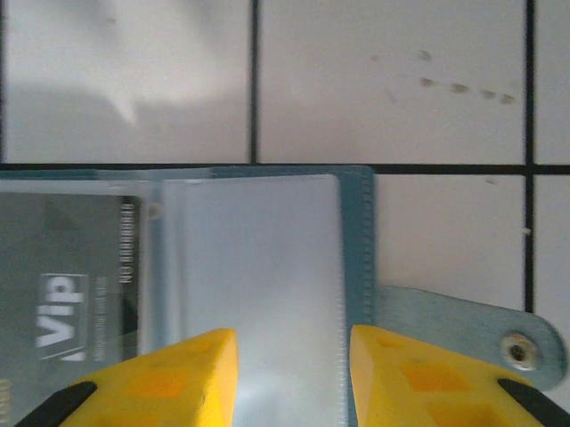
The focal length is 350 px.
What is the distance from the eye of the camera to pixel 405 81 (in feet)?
0.42

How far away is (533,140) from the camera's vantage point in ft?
0.41

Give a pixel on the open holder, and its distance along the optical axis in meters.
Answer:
(258, 267), 0.123 meters

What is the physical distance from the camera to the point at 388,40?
128mm

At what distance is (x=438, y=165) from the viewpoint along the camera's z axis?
0.13m

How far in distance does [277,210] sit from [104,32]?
96mm

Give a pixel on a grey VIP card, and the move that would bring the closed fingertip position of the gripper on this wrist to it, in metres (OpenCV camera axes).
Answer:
[71, 276], offset (-0.076, -0.014, 0.027)

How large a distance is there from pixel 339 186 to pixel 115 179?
0.262ft

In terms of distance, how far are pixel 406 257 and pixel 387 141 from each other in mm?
43

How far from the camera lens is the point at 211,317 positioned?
0.404 feet

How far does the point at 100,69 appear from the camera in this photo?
0.438 ft

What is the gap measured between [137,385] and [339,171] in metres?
0.09

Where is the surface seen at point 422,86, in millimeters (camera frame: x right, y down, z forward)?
(50, -48, 127)

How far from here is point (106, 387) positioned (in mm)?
63

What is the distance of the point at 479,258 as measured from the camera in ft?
0.41

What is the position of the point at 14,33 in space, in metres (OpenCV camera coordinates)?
(-0.105, -0.071, 0.135)
